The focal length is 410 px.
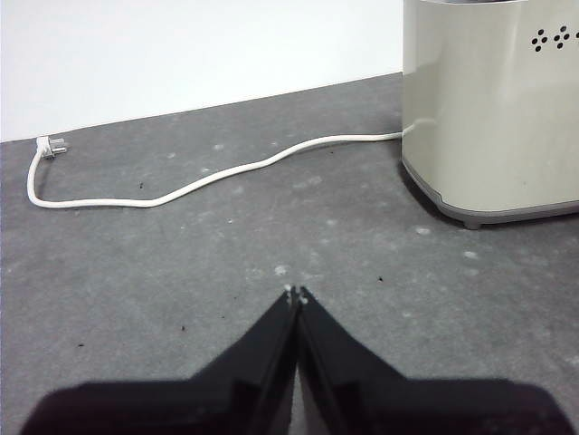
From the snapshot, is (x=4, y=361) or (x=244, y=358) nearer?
(x=244, y=358)

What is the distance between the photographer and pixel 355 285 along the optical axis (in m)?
0.30

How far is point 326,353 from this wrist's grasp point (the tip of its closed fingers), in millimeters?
44

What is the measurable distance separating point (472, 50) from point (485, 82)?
0.02m

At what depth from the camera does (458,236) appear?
333mm

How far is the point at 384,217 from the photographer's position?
37.0cm

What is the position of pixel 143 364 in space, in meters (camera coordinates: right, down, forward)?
(-0.100, 0.096, 0.270)

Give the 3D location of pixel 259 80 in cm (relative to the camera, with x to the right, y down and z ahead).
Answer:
(-6.6, -24.5, 73.1)

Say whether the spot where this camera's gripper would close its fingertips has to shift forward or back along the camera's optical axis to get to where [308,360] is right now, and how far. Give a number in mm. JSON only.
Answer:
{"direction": "back", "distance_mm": 34}

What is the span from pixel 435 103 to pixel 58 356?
0.33 metres

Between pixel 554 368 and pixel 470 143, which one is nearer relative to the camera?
pixel 554 368

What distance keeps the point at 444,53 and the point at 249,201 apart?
232 millimetres

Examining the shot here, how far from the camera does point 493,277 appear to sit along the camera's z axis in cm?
29.0

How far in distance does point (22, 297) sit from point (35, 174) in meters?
0.29

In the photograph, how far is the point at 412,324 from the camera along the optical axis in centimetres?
26.5

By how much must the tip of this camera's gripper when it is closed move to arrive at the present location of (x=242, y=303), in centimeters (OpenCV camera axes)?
(-4.0, 3.6, 17.3)

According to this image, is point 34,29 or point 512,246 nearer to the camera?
point 512,246

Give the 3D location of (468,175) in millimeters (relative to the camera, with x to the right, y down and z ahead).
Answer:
(128, -32, 307)

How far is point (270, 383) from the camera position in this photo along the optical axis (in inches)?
3.28

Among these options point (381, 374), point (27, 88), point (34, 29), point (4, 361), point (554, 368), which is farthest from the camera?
point (27, 88)

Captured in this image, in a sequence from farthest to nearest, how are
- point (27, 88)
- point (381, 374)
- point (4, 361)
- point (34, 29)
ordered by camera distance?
1. point (27, 88)
2. point (34, 29)
3. point (4, 361)
4. point (381, 374)

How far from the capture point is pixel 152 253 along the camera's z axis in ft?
1.23

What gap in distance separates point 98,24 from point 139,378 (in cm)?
59.1

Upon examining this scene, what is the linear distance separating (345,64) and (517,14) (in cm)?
53.1

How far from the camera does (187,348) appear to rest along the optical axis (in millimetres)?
277

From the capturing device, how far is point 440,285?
0.29m

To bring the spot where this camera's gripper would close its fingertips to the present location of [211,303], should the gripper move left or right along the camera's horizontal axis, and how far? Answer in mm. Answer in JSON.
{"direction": "left", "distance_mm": 64}
